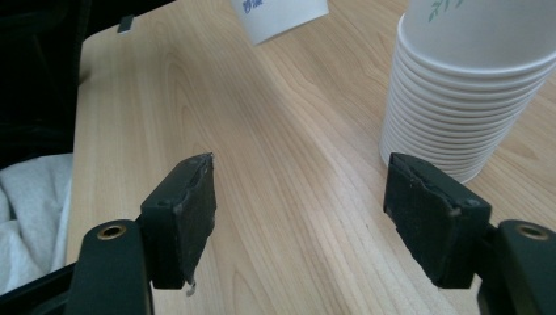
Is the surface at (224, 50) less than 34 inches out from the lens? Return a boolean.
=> true
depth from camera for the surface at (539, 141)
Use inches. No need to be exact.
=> 8
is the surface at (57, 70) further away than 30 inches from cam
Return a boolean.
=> false
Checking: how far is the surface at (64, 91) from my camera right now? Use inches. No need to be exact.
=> 14
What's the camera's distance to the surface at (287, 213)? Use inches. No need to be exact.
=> 8
